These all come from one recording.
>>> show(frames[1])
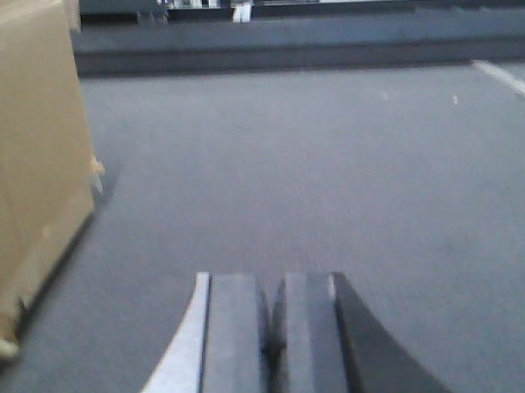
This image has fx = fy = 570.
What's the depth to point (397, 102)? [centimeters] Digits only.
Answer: 75.7
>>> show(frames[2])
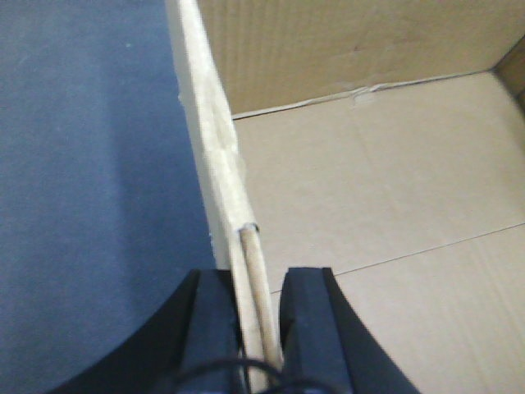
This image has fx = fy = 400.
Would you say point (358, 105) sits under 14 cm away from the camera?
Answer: No
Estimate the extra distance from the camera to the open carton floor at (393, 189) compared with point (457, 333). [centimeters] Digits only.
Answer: 4.4
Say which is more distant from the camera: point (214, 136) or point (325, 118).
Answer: point (325, 118)
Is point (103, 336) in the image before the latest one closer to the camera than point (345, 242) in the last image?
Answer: No
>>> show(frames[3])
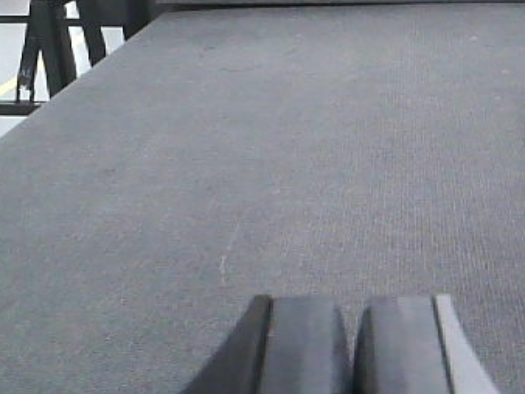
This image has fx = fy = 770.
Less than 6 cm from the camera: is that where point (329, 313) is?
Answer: No
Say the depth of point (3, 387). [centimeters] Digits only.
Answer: 37.0
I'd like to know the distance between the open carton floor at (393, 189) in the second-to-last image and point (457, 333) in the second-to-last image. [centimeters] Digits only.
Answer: 11.2
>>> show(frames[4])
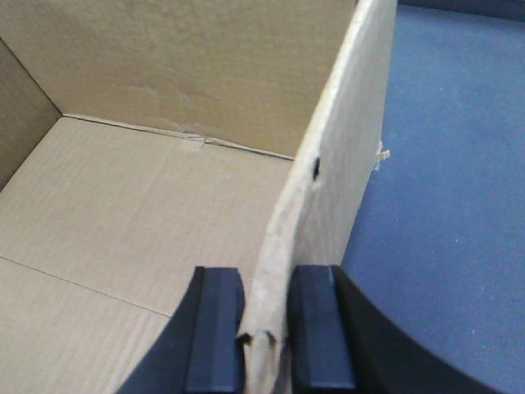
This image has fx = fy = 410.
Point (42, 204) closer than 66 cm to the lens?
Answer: Yes
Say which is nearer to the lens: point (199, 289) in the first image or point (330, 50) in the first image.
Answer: point (199, 289) in the first image
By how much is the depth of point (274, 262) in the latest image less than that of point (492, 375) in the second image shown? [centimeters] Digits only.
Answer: 17.4
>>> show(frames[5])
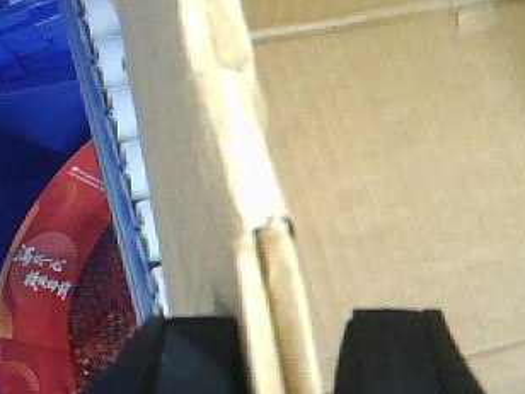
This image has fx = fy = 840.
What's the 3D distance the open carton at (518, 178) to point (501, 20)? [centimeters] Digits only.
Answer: 7.3
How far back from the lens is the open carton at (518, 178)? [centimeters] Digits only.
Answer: 33.8
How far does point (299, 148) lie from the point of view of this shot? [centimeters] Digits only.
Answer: 32.5
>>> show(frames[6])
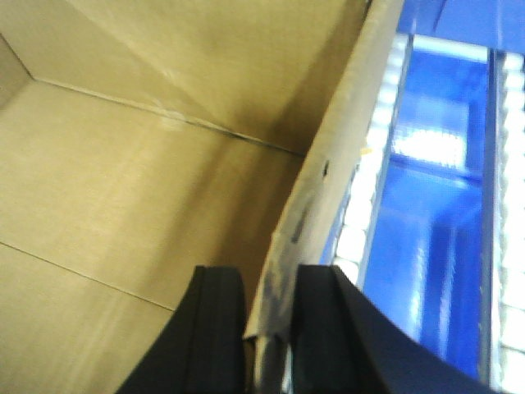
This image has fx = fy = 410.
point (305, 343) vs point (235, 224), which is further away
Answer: point (235, 224)
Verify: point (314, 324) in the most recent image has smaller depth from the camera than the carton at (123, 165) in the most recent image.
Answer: Yes
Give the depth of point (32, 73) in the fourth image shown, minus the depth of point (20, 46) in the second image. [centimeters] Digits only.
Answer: -21.0
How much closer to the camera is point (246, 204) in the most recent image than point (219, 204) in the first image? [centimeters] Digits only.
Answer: 19.2
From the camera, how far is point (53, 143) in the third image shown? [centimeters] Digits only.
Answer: 64.2
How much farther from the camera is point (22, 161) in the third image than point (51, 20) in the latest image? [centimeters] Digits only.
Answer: 29.5
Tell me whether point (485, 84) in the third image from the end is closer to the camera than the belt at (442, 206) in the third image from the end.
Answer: No
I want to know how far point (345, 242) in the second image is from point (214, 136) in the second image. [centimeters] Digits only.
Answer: 21.7
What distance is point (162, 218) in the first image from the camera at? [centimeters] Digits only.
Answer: 49.4
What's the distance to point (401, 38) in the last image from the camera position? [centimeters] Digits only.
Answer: 52.5
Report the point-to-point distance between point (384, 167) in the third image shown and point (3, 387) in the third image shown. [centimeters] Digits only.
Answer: 28.5
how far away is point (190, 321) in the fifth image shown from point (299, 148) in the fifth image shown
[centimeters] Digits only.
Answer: 22.4
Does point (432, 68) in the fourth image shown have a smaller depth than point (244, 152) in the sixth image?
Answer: No
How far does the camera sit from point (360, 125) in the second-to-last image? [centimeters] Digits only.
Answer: 33.4
